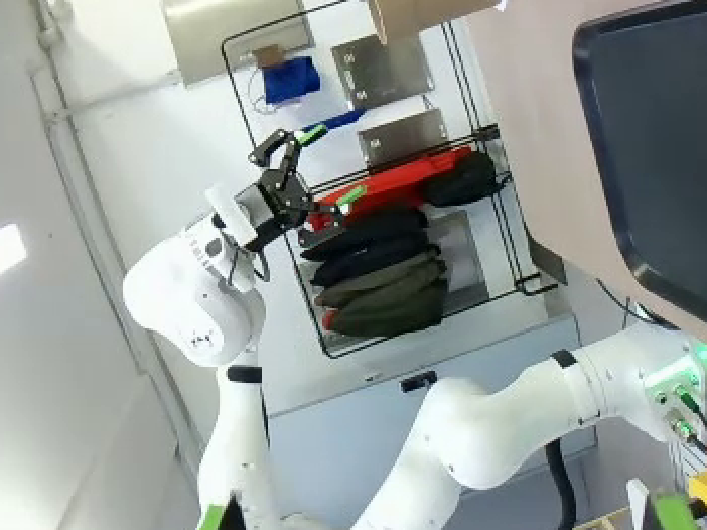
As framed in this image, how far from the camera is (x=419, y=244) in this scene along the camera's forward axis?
3.87 metres

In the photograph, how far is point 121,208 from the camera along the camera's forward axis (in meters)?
4.62

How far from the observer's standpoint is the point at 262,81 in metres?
4.38

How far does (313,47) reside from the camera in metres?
4.33

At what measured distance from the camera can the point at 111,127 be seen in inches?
177.70

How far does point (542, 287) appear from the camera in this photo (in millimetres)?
4051

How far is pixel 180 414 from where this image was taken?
494.6 centimetres

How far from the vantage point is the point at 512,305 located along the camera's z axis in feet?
13.40

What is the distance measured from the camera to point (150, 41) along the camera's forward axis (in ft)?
14.40
